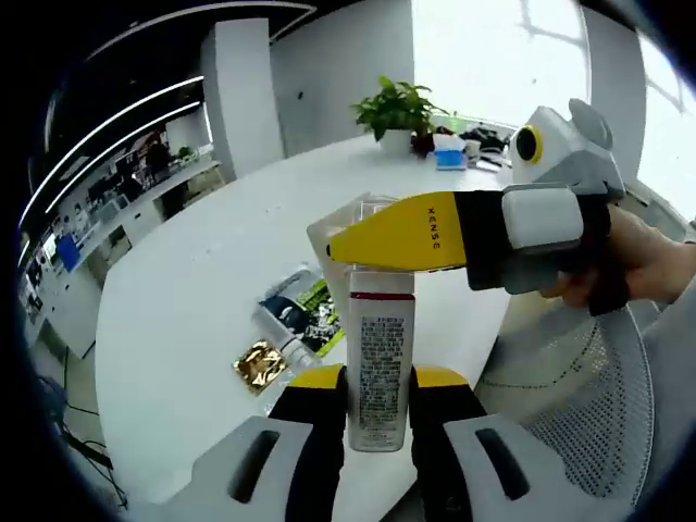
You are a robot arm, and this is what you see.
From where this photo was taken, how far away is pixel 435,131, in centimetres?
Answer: 84.7 cm.
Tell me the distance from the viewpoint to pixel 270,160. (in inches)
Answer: 97.4 in.
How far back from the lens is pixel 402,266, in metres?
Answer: 0.076 m.
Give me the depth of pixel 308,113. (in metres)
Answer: 2.491 m.
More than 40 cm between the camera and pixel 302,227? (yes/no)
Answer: Yes.
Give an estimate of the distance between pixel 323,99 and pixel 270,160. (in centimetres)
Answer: 102.9 cm.
